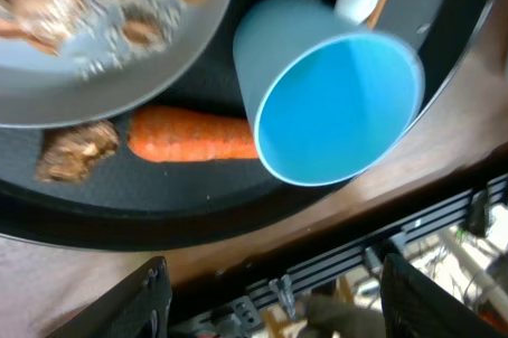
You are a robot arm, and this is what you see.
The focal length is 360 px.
[request] If this photo were mirrored horizontally, would the small light-blue cup at <330, 76> appear to the right or left of the orange carrot at <177, 134>? Format: JSON
[reply] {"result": "left"}
[request] If the orange carrot at <177, 134> were moved slightly leftward in the frame, would it get farther from the small light-blue cup at <330, 76> in the image? Format: JSON
[reply] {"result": "yes"}
